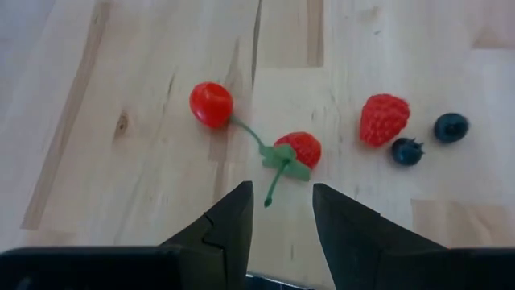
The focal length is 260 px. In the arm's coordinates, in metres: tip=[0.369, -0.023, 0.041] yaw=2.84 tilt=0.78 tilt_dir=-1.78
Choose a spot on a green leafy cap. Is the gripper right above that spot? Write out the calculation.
Green leafy cap: pixel (299, 169)
Going straight down, the gripper lands at: (285, 207)
Offset right in the image: about 0.009 m
Offset up in the image: about 0.016 m
Image right, in the arm's axes = (cos(yaw), sin(yaw)) = (cos(2.84), sin(2.84)) = (-0.955, 0.297)
Image up, in the arm's axes = (-sin(yaw), cos(yaw)) = (-0.297, -0.955)
Move = offset right * image right + offset up * image up = 0.009 * (-0.955, 0.297) + 0.016 * (-0.297, -0.955) = (-0.013, -0.013) m
New position = tip + move = (0.369, -0.023) + (-0.013, -0.013) = (0.356, -0.036) m
Length of the move = sqrt((-0.013)^2 + (-0.013)^2) = 0.018 m
Lined up (within 0.02 m)? 0.018 < 0.02, so yes
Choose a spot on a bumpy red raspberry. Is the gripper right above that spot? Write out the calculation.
Bumpy red raspberry: pixel (384, 120)
Going straight down, the gripper lands at: (285, 207)
Offset right in the image: about 0.052 m
Offset up in the image: about 0.038 m
Image right, in the arm's axes = (cos(yaw), sin(yaw)) = (cos(2.84), sin(2.84)) = (-0.955, 0.297)
Image up, in the arm's axes = (-sin(yaw), cos(yaw)) = (-0.297, -0.955)
Move = offset right * image right + offset up * image up = 0.052 * (-0.955, 0.297) + 0.038 * (-0.297, -0.955) = (-0.061, -0.021) m
New position = tip + move = (0.369, -0.023) + (-0.061, -0.021) = (0.308, -0.044) m
Length of the move = sqrt((-0.061)^2 + (-0.021)^2) = 0.065 m
Lined up (within 0.02 m)? 0.065 >= 0.02, so no
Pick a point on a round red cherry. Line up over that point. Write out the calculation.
Round red cherry: pixel (211, 105)
Going straight down, the gripper lands at: (285, 207)
Offset right in the image: about -0.038 m
Offset up in the image: about 0.052 m
Image right, in the arm's axes = (cos(yaw), sin(yaw)) = (cos(2.84), sin(2.84)) = (-0.955, 0.297)
Image up, in the arm's axes = (-sin(yaw), cos(yaw)) = (-0.297, -0.955)
Move = offset right * image right + offset up * image up = -0.038 * (-0.955, 0.297) + 0.052 * (-0.297, -0.955) = (0.021, -0.061) m
New position = tip + move = (0.369, -0.023) + (0.021, -0.061) = (0.390, -0.084) m
Length of the move = sqrt(0.021^2 + (-0.061)^2) = 0.065 m
Lined up to begin with (within 0.02 m)? 0.065 >= 0.02, so no
